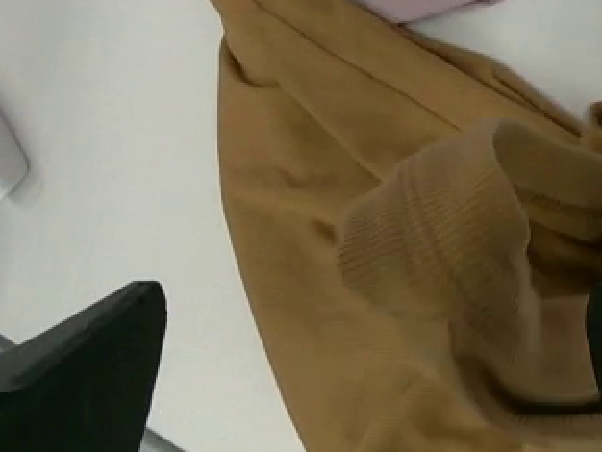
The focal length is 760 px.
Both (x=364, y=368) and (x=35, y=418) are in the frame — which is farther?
(x=364, y=368)

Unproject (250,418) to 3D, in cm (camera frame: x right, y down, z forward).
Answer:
(-2.6, 10.5, 41.9)

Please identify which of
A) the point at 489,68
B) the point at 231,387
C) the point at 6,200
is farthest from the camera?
the point at 6,200

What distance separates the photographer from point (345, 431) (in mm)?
367

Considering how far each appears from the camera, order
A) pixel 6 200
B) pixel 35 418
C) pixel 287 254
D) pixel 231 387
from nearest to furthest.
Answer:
1. pixel 35 418
2. pixel 287 254
3. pixel 231 387
4. pixel 6 200

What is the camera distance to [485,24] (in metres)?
0.345

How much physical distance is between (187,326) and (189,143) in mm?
105

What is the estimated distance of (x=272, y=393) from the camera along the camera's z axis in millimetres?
411

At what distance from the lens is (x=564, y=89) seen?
0.326m

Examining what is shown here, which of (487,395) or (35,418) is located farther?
(487,395)

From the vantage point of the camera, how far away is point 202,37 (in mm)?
435

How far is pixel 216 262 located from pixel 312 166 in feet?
0.299

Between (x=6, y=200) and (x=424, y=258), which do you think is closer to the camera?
(x=424, y=258)

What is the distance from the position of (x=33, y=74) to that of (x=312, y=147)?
234 millimetres

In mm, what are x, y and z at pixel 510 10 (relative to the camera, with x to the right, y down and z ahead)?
(97, -100, 339)

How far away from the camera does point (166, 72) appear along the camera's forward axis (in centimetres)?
45.0

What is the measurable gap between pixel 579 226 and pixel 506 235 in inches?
3.77

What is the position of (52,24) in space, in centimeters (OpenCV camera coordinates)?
(-15.9, -13.1, 50.1)

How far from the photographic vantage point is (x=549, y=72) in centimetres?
32.9

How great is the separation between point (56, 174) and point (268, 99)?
0.600 ft

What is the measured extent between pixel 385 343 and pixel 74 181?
246 millimetres

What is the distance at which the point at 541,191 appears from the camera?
0.848ft

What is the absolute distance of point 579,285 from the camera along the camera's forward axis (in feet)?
0.943
